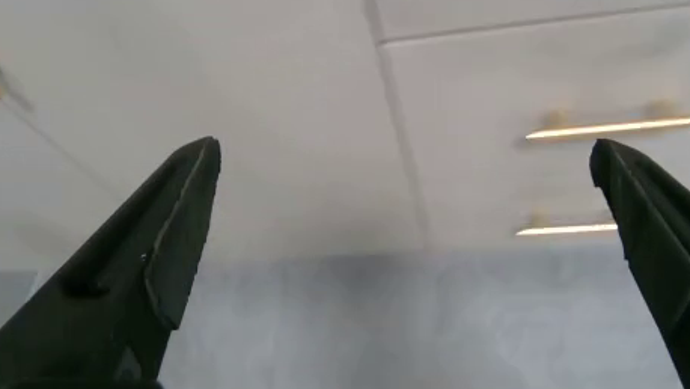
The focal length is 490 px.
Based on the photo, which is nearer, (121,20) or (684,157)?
(121,20)

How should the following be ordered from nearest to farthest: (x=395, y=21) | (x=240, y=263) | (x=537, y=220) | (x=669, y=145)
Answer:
1. (x=395, y=21)
2. (x=669, y=145)
3. (x=537, y=220)
4. (x=240, y=263)

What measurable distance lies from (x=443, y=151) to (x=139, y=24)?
0.350 metres

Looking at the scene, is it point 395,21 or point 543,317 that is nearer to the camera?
point 395,21

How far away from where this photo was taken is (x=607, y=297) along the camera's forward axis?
2.570 feet

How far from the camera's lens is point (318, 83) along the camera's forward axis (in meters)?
0.501

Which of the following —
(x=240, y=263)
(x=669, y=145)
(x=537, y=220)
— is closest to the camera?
(x=669, y=145)

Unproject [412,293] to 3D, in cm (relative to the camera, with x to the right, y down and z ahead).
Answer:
(11.8, 17.2, 87.3)

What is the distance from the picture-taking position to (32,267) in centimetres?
100.9

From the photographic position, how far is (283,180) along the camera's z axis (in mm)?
664

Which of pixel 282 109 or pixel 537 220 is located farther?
pixel 537 220

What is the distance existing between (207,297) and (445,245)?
1.556 feet

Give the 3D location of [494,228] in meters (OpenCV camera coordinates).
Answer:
(0.229, 0.052, 0.749)

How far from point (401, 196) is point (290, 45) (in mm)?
296

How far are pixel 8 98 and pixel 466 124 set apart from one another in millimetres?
503

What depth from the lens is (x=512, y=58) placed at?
45.5 centimetres

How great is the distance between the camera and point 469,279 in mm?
855

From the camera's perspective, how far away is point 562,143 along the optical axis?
56.3 centimetres

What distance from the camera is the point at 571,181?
2.070ft

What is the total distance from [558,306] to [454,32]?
0.550 m

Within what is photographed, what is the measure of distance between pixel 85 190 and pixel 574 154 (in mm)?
660

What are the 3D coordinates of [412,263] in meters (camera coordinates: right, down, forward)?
(0.122, 0.124, 0.902)

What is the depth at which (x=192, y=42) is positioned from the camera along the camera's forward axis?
1.518 ft
